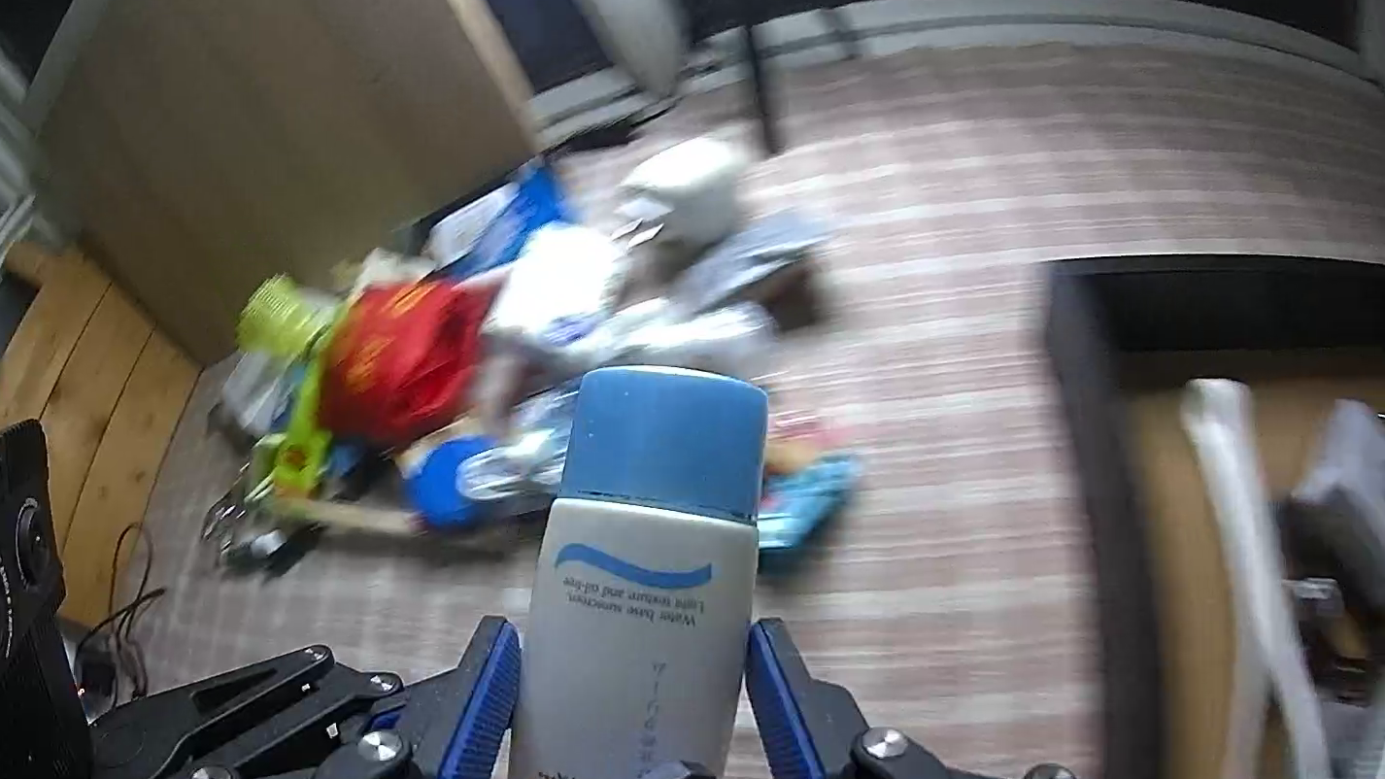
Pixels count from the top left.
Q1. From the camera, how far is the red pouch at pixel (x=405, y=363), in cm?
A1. It's 30.0 cm away.

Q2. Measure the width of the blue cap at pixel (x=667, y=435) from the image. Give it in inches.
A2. About 1.0 in, judging by the image.

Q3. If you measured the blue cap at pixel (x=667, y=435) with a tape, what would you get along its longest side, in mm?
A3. Estimated 38 mm.

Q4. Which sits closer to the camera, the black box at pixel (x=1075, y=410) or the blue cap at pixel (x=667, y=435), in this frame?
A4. The blue cap sits closer.

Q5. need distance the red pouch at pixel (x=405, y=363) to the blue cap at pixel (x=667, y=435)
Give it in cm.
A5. I'd say 23.3 cm.

